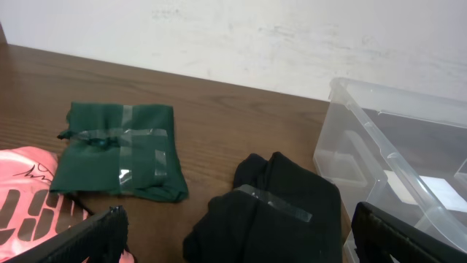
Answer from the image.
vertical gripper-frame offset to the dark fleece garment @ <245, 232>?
Viewed through the wrist-mounted camera, the dark fleece garment @ <245, 232> is displaced vertically from the gripper's boresight by 0.100m down.
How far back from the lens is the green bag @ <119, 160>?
Relative to the camera, the green bag sits at a depth of 0.261m.
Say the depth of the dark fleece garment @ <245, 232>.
From the viewpoint of this photo, the dark fleece garment @ <245, 232> is 0.210m away.
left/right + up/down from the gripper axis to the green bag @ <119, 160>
To line the gripper up with the green bag @ <119, 160> in its own frame, it should move 0.128m to the left and 0.071m down.
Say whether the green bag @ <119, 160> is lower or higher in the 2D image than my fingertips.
In the 2D image, the green bag @ <119, 160> appears higher than the fingertips.
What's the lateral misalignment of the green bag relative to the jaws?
Centering the tool tip on the green bag calls for a sideways translation of 0.128m to the left.
